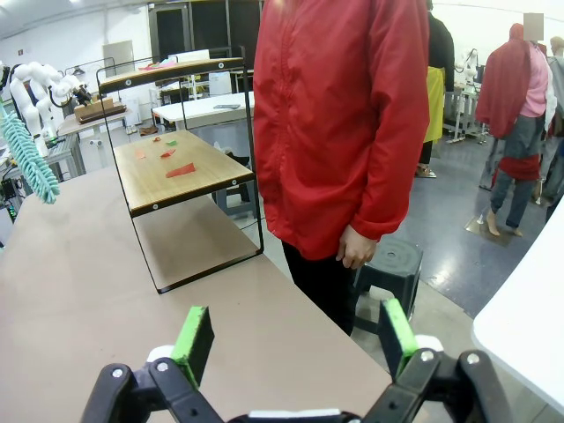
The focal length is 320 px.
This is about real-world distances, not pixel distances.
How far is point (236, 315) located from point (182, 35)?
25.963 ft

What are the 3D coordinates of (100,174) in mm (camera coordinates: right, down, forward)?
(-667, -163, 1017)

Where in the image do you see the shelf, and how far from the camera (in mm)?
(177, 168), 546 mm

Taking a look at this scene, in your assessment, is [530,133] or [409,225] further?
[409,225]

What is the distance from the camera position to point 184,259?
0.586m

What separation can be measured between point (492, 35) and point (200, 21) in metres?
6.464

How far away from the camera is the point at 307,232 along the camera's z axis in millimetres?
672

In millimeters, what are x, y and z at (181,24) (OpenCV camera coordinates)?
(-2436, -4675, 6314)

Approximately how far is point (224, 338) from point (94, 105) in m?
2.484

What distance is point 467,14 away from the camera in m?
4.288

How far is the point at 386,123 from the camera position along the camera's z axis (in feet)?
1.597

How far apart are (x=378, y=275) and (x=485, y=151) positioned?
11.793ft

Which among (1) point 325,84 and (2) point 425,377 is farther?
(1) point 325,84

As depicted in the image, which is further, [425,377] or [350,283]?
[350,283]

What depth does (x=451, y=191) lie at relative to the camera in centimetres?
260.2

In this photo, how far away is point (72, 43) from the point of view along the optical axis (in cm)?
444.7

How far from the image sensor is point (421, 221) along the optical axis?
2212mm

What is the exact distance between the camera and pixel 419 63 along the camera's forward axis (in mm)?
440
